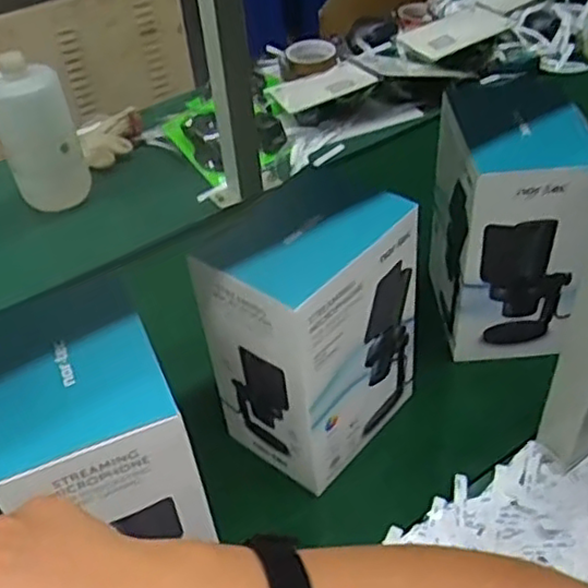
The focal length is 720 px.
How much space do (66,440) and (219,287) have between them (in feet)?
0.550

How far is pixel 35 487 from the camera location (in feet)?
1.370

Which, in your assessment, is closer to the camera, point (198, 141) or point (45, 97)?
point (45, 97)

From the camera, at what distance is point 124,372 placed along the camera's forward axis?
0.454 meters

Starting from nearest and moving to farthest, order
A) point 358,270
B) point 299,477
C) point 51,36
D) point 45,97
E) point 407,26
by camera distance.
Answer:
point 358,270, point 299,477, point 45,97, point 407,26, point 51,36

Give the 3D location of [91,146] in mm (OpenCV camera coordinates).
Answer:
(-298, -216, 1070)

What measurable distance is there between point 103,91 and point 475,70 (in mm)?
1317

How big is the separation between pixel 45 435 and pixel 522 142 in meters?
0.577

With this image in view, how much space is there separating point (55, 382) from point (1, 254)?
0.529m

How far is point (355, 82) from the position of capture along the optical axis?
113.1 cm

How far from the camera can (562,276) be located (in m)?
0.677

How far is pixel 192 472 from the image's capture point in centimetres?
47.7

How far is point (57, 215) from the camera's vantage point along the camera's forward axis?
987 millimetres

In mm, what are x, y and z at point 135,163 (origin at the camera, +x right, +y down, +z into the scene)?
(-239, -197, 1097)

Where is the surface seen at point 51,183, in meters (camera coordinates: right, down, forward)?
(-0.321, -0.146, 0.964)

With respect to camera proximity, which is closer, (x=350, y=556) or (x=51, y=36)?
(x=350, y=556)

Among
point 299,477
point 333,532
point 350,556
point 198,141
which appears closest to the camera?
point 350,556

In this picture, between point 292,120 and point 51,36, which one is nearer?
point 292,120

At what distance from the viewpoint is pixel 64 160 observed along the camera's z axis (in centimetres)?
96.0

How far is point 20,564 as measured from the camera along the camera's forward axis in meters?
0.297

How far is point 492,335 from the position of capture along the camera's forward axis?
739 mm

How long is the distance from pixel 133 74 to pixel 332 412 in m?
1.774

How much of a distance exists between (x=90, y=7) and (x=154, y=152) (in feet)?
3.507
